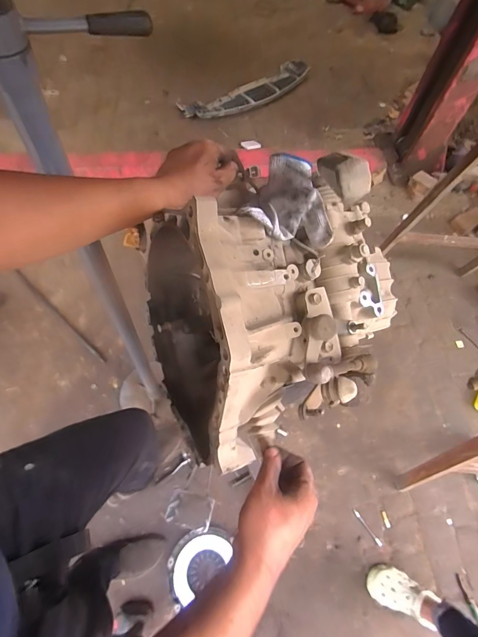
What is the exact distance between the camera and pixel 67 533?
1.731 ft

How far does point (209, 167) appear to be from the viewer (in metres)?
0.449

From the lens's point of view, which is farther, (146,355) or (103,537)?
(146,355)

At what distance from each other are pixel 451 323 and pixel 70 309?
1.783 m

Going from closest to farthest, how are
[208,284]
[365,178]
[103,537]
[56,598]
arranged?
[208,284] → [365,178] → [56,598] → [103,537]

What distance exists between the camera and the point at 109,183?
394 millimetres

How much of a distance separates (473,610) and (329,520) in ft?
1.526

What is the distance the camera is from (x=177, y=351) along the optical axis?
0.595m

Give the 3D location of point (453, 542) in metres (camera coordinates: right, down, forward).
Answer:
(0.731, 0.765, 1.133)

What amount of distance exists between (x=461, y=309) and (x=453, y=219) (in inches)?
23.65

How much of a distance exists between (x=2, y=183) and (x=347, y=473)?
133.6cm

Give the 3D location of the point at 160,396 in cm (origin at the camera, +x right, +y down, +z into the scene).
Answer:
(-32.4, 32.1, 136.8)

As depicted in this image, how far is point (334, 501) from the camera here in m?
1.204

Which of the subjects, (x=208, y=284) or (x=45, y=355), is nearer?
(x=208, y=284)

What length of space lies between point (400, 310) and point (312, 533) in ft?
3.435

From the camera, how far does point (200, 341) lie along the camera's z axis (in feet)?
1.942

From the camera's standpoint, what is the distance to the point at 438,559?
3.662ft

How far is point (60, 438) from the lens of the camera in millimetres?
611

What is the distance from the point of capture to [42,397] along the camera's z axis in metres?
1.373

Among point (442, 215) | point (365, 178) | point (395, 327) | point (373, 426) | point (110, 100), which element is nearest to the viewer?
point (365, 178)

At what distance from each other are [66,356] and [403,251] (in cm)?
170.1

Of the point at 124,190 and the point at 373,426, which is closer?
the point at 124,190

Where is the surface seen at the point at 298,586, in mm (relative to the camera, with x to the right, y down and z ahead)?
(200, 896, 1108)
